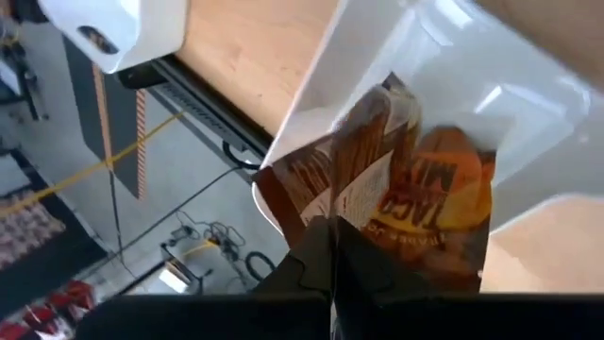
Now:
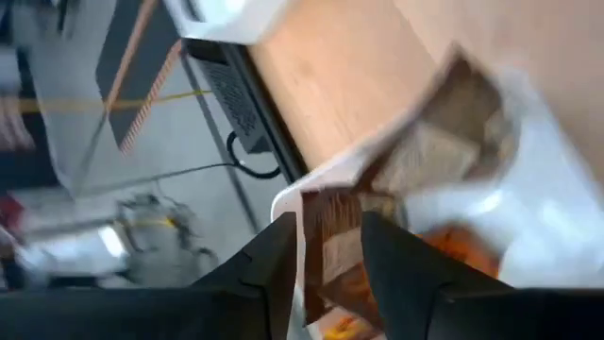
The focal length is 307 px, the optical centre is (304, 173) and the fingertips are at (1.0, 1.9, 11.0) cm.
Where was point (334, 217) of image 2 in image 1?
[303, 181]
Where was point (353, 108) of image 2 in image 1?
[291, 66]
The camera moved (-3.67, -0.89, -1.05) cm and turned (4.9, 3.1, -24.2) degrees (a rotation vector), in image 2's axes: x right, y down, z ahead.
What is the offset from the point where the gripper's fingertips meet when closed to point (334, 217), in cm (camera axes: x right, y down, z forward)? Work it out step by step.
Same point in image 1: (303, 181)
Lens distortion: small
Corrected for the turn = (303, 181) rotated by (-4.9, -3.1, 24.2) degrees = (278, 202)
Disparity in x = 278 - 334 = -56 px
Pixels from centre = 278 - 304 = -26 px
Depth = (focal length × move right - pixels from centre × move ahead) / disparity = (307 × (-3.67) - (-26) × (-1.05)) / (-56) = (-1126.69 - 27.3) / (-56) = -1153.99 / (-56) = 20.6 cm
Right of the camera = (x - centre x) × depth / focal length = (334 - 304) × 20.6 / 307 = 2.0 cm
Down from the camera = (y - centre y) × depth / focal length = (217 - 173) × 20.6 / 307 = 3.0 cm
Offset = (right, down, depth) - fingertips = (2.0, 3.0, 20.6) - (1.0, 1.9, 11.0) = (1.0, 1.1, 9.6) cm
Between the fingers? no
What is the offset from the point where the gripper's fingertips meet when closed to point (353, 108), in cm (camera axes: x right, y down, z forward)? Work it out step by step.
Same point in image 1: (291, 66)
Lens distortion: small
Corrected for the turn = (291, 66) rotated by (-4.9, -3.1, 24.2) degrees = (314, 94)
Disparity in x = 314 - 353 = -39 px
Pixels from centre = 314 - 304 = 10 px
Depth = (focal length × move right - pixels from centre × move ahead) / disparity = (307 × (-3.67) - 10 × (-1.05)) / (-39) = (-1126.69 - (-10.5)) / (-39) = -1116.19 / (-39) = 28.6 cm
Right of the camera = (x - centre x) × depth / focal length = (353 - 304) × 28.6 / 307 = 4.6 cm
Down from the camera = (y - centre y) × depth / focal length = (108 - 173) × 28.6 / 307 = -6.1 cm
Offset = (right, down, depth) - fingertips = (4.6, -6.1, 28.6) - (1.0, 1.9, 11.0) = (3.6, -8.0, 17.6) cm
Between the fingers? no
